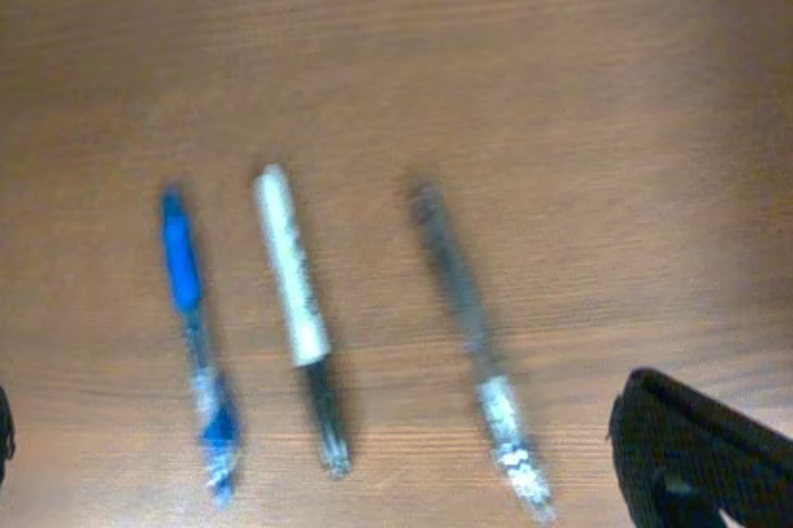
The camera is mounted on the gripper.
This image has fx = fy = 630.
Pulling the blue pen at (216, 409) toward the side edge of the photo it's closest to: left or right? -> Left.
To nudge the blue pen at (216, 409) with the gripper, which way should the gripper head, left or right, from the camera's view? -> Left.
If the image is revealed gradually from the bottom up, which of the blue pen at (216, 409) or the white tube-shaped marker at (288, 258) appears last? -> The white tube-shaped marker.
